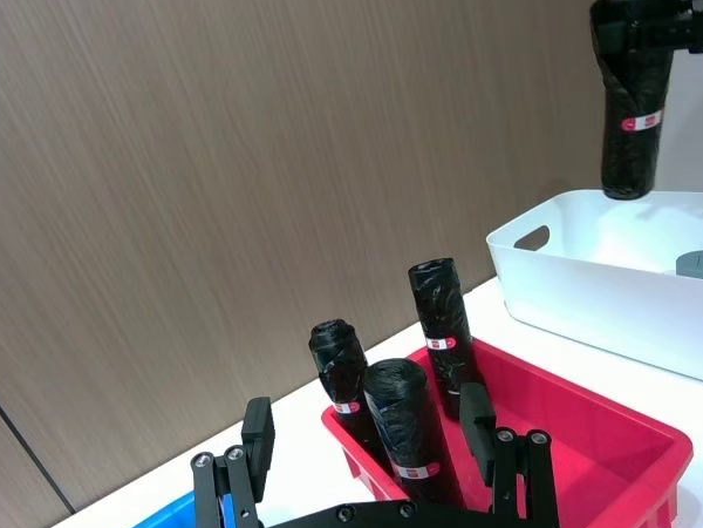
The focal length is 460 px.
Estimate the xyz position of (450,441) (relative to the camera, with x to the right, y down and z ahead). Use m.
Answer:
(0.097, 0.173, 0.454)

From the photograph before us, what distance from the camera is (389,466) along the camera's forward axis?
0.413 metres

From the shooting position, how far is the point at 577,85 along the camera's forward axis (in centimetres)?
73.2

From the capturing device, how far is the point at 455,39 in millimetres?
616

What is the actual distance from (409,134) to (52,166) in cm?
41.5

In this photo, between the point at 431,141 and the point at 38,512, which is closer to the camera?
the point at 38,512

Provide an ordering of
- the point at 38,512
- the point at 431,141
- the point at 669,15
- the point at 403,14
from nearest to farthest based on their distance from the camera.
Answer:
1. the point at 669,15
2. the point at 38,512
3. the point at 403,14
4. the point at 431,141

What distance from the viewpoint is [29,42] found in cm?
41.8

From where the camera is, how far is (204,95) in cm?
49.4

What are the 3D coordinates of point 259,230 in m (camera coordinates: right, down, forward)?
(-0.109, -0.040, 0.547)

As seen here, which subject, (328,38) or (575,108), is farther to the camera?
(575,108)

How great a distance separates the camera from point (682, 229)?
1.803ft

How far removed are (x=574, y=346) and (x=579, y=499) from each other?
0.661ft

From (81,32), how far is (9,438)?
409mm

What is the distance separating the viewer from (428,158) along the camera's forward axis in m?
0.634

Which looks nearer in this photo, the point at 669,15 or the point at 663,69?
the point at 669,15

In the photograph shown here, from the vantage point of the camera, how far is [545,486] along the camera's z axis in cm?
15.3

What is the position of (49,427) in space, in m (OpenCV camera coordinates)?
(-0.314, 0.170, 0.478)

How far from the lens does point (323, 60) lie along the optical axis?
54.4cm

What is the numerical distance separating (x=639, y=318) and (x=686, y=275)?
7.5 cm

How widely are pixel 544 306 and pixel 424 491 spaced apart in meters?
0.305

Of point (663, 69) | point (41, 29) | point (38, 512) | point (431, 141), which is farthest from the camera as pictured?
point (431, 141)

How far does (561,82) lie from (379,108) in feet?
1.092
